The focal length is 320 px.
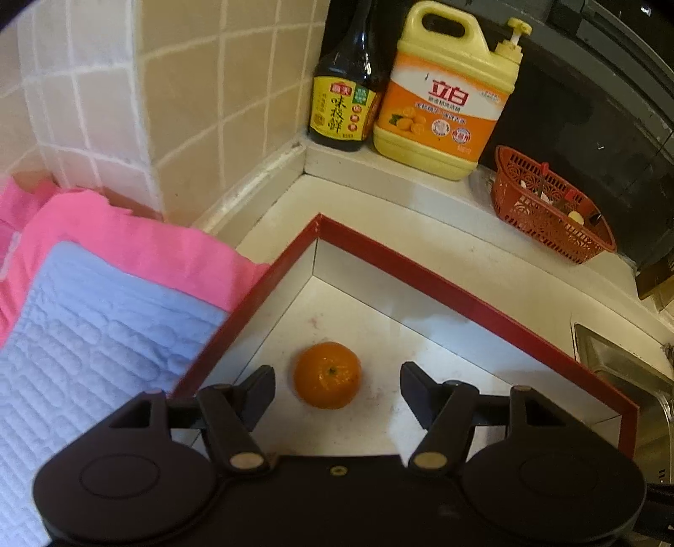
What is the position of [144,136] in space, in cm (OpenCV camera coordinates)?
(-11.8, -9.6, 14.7)

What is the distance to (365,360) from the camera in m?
0.215

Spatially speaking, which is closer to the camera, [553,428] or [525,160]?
[553,428]

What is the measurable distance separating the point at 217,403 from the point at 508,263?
1.327ft

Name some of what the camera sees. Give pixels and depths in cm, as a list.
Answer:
- dark sauce bottle (343, 84): 30.1 cm
- mandarin (327, 375): 17.5 cm
- yellow detergent jug (447, 97): 29.0 cm
- red-rimmed tray (464, 295): 17.9 cm
- pink cloth (139, 253): 18.1 cm

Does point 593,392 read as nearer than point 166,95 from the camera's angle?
No

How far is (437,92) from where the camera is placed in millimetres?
290

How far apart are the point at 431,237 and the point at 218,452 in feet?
1.186

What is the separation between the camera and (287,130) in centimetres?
33.1

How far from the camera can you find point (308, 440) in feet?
0.594

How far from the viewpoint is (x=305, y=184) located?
1.288 ft

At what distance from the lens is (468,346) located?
21.2 centimetres

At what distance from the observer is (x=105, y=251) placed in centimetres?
17.8

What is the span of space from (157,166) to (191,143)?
1.40 inches

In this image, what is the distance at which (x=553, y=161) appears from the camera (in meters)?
0.357

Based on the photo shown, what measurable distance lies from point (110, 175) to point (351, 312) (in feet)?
0.712

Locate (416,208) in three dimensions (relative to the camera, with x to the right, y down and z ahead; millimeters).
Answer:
(104, -114, 396)

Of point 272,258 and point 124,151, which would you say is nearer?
point 124,151
